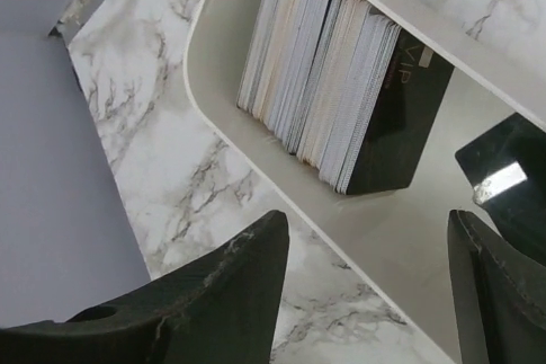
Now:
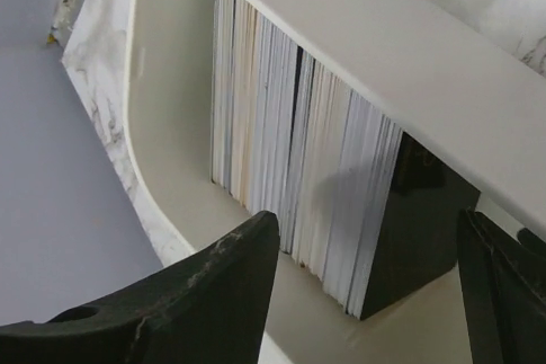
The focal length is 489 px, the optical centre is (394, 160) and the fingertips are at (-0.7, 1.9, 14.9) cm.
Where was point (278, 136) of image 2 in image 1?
[301, 62]
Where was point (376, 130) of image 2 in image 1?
[376, 51]
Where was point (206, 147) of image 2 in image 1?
[237, 80]
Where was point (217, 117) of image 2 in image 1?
[253, 52]
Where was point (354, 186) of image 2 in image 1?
[354, 94]
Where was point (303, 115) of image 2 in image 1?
[324, 45]
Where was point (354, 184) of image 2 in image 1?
[355, 92]
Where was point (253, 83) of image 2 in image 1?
[289, 25]
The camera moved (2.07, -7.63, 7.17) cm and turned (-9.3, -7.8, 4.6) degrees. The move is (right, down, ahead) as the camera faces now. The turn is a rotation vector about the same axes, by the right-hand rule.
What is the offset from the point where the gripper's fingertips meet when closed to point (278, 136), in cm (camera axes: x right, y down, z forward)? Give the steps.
Match in image 1: (301, 62)
Lens distortion: small
Without the rotation = (301, 62) rotated by (9.3, 7.8, -4.6) degrees = (355, -16)
Shift in y = -16 - 136 = -152 px
Pixels from centre = -16 - 160 = -176 px
Depth = (focal length * move down - pixels from centre * move ahead) / shift = (489 * (-7.63) - (-176) * 7.17) / (-152) = (-3731.07 - (-1261.92)) / (-152) = -2469.15 / (-152) = 16.2 cm
Right of the camera = (x - centre x) * depth / focal length = (278 - 394) * 16.2 / 489 = -3.8 cm
Down from the camera = (y - centre y) * depth / focal length = (136 - 160) * 16.2 / 489 = -0.8 cm
Offset = (right, down, depth) - fingertips = (-3.8, -0.8, 16.2) - (-0.7, 1.9, 14.9) = (-3.1, -2.7, 1.3) cm
Between the fingers? no
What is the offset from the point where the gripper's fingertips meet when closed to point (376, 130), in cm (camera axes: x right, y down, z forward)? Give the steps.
Match in image 1: (376, 51)
Lens distortion: small
Without the rotation = (376, 51) rotated by (9.3, 7.8, -4.6) degrees = (431, -38)
Shift in y = -38 - 130 = -168 px
Pixels from centre = -38 - 160 = -198 px
Depth = (focal length * move down - pixels from centre * move ahead) / shift = (489 * (-7.63) - (-198) * 7.17) / (-168) = (-3731.07 - (-1419.66)) / (-168) = -2311.41 / (-168) = 13.8 cm
Right of the camera = (x - centre x) * depth / focal length = (376 - 394) * 13.8 / 489 = -0.5 cm
Down from the camera = (y - centre y) * depth / focal length = (130 - 160) * 13.8 / 489 = -0.8 cm
Offset = (right, down, depth) - fingertips = (-0.5, -0.8, 13.8) - (-0.7, 1.9, 14.9) = (0.2, -2.7, -1.1) cm
Between the fingers? no
